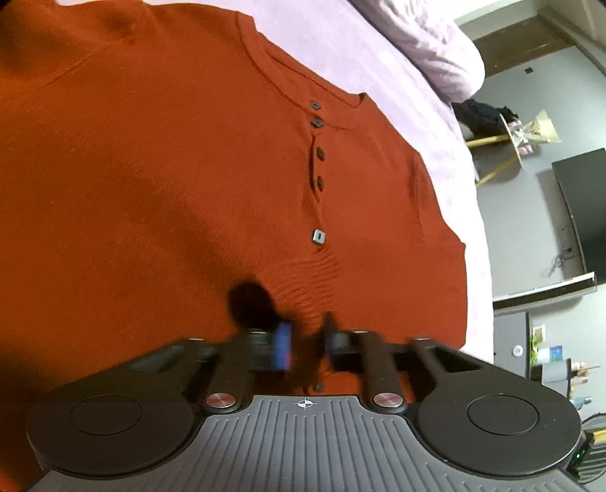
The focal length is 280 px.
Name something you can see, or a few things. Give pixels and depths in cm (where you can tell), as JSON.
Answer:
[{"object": "rust-red knit sweater", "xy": [171, 182], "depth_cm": 12.8}, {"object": "dark screen", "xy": [580, 212]}, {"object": "small stool", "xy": [507, 138], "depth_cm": 151.3}]

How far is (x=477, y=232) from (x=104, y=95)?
637 mm

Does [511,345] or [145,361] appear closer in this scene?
[145,361]

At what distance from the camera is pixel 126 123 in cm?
11.8

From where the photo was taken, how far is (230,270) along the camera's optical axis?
0.144m

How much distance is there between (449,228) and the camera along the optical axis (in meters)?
0.376

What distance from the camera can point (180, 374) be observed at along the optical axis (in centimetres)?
6.9

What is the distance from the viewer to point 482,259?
505mm

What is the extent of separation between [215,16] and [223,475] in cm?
28.2

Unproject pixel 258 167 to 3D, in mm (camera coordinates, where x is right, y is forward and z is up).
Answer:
(-28, 176, 54)

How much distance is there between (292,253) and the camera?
176 mm

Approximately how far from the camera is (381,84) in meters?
0.376

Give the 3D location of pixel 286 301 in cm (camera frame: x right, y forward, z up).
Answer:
(-0.8, 14.0, -2.5)

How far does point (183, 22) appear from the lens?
0.156 meters

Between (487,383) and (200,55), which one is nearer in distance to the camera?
(487,383)

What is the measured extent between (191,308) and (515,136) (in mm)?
2226

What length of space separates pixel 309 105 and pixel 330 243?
12.7 cm

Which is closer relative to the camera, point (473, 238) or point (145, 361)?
point (145, 361)
